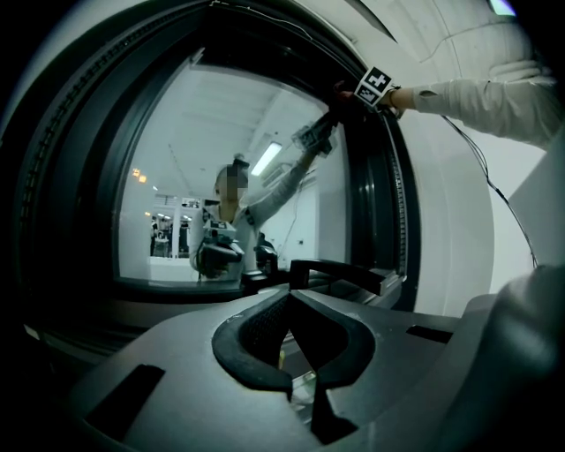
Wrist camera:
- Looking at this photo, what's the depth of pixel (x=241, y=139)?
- Around 2.08 m.
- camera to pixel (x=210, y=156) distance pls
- Around 2.50 m.
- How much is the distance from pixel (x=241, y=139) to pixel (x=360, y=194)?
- Around 2.41 m.
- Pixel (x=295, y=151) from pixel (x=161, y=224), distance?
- Around 4.89 m.
